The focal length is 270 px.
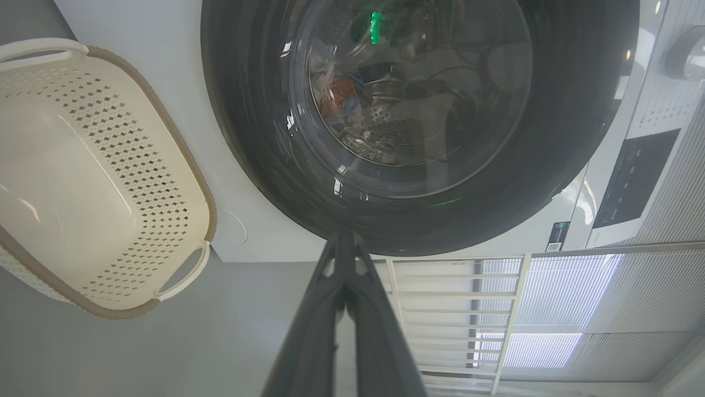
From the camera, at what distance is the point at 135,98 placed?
0.346 meters

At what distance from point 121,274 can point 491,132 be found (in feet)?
1.781

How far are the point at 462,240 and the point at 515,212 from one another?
7.9 cm

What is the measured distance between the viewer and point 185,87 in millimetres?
371

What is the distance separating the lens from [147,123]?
36.9 cm

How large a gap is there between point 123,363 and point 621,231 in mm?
801

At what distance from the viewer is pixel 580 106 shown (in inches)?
10.81

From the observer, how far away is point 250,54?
12.07 inches

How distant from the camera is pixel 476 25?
1.006 feet

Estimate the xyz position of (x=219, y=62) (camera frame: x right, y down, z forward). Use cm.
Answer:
(-15.6, -15.4, 31.1)

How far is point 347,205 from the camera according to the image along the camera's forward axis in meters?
0.410

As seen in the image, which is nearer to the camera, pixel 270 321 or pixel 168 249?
pixel 168 249

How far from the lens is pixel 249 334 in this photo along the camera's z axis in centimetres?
69.0

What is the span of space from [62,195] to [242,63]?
31.4cm

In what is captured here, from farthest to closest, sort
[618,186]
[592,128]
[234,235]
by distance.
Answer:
1. [234,235]
2. [618,186]
3. [592,128]

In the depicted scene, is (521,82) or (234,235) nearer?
(521,82)

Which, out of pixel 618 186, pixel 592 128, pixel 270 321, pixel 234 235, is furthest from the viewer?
pixel 270 321

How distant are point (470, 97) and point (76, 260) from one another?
57.8 centimetres

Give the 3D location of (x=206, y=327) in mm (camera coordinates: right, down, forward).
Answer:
(-305, 285, 554)

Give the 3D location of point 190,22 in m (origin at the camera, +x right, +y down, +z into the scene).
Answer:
(-0.199, -0.211, 0.321)

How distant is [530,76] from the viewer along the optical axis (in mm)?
294

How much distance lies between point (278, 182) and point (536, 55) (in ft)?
1.135

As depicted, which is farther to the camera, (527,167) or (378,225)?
(378,225)
